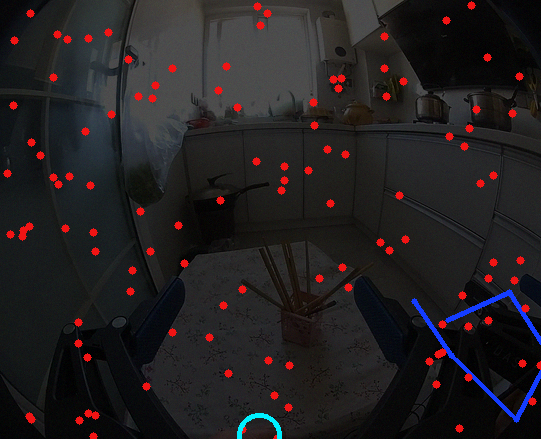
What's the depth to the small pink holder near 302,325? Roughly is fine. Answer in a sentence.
Along the camera's viewing axis, the small pink holder near 302,325 is 36 centimeters out.
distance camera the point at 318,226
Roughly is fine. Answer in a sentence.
From the lens, the point at 318,226 is about 158 centimeters away.
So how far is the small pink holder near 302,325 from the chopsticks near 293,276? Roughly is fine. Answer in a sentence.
The estimated distance from the chopsticks near 293,276 to the small pink holder near 302,325 is 10 centimeters.
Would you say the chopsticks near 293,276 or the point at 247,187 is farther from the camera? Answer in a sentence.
Between the chopsticks near 293,276 and the point at 247,187, the greater distance from the camera belongs to the point at 247,187.
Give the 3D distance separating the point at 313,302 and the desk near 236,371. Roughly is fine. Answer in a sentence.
The Euclidean distance from the point at 313,302 to the desk near 236,371 measures 21 centimeters.
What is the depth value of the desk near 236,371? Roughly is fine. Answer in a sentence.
In this image, the depth of the desk near 236,371 is roughly 33 centimeters.
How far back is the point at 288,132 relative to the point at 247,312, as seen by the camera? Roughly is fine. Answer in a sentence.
Taking the point at 247,312 as the reference, the point at 288,132 is farther away by 81 centimeters.
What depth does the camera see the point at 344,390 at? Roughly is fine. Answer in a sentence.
The point at 344,390 sits 27 centimeters from the camera.
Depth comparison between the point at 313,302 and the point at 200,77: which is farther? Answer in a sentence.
Of the two, the point at 313,302 and the point at 200,77, the farther is the point at 200,77.
